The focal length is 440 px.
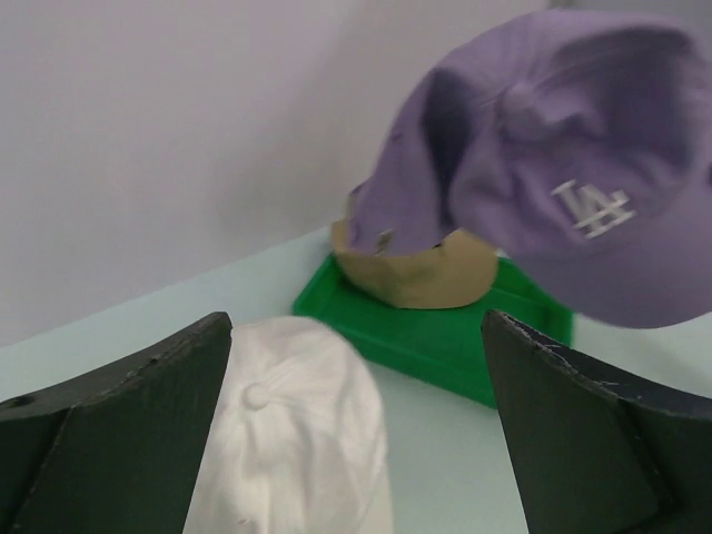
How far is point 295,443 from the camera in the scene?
0.284 metres

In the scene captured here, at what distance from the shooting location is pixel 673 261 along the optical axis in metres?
0.277

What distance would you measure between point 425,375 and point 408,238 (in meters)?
0.346

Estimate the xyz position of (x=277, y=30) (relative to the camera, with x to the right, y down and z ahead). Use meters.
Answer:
(-0.104, -0.304, 0.546)

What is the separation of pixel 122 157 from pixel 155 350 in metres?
0.518

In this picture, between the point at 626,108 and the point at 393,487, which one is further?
the point at 393,487

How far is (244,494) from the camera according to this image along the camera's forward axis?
270 mm

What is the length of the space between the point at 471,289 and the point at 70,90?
58.2 cm

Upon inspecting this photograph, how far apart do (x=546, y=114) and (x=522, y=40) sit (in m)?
0.038

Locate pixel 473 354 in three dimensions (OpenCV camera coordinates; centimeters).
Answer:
(16.7, 12.3, 63.7)

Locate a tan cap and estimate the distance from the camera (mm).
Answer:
(417,276), 691 mm

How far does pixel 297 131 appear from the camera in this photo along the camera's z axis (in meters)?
0.653

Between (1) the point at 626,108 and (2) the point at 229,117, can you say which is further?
(2) the point at 229,117

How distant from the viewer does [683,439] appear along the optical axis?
0.058m

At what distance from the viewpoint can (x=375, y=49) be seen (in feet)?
2.108

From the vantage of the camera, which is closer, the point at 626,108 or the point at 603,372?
the point at 603,372

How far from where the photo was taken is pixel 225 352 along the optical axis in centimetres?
14.6

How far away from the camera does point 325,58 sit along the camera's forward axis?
0.606 meters
